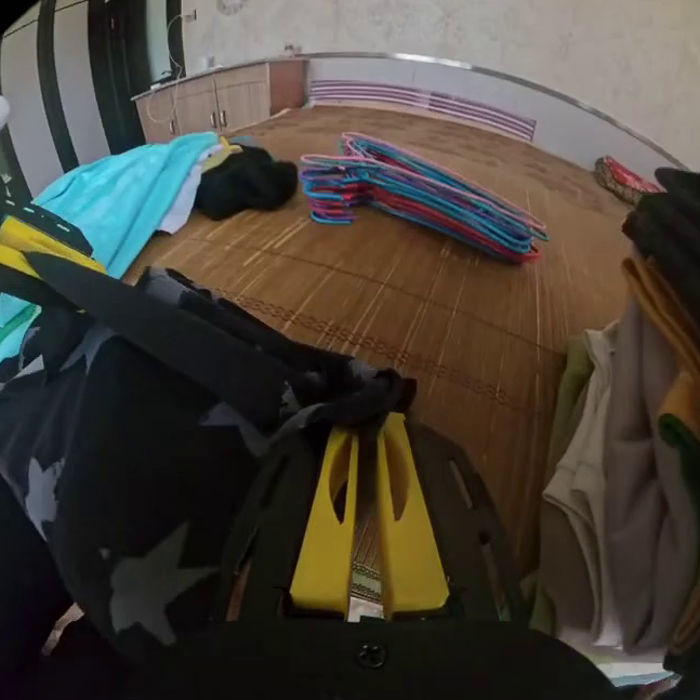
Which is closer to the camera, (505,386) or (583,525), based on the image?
(583,525)

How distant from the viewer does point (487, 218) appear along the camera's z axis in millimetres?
398

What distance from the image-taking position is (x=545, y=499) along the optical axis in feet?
0.596

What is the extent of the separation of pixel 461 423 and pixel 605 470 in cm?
13.3

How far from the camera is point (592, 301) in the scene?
1.379 ft

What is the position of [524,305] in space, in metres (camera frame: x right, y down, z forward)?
(0.241, -0.072, 0.387)

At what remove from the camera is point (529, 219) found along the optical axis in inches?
14.55

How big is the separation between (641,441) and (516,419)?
13.0 cm

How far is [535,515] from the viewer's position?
0.204m

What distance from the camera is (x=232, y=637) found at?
36 millimetres

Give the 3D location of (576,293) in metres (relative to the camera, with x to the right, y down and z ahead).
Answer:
(0.374, -0.115, 0.428)

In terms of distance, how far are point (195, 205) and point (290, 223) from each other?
21.3 centimetres

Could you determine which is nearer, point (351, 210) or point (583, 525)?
point (583, 525)

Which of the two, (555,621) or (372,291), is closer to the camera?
(555,621)

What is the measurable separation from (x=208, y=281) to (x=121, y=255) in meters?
0.178

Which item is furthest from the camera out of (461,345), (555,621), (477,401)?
(461,345)

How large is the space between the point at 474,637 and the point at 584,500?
0.197m

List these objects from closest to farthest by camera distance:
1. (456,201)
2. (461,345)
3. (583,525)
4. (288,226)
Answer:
(583,525), (461,345), (456,201), (288,226)

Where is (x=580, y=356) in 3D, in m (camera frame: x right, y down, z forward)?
(0.249, -0.005, 0.274)

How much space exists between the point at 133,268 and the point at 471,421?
52.2 centimetres

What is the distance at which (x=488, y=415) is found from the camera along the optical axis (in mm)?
269

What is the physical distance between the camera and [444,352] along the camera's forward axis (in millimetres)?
319

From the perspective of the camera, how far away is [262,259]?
0.419 metres
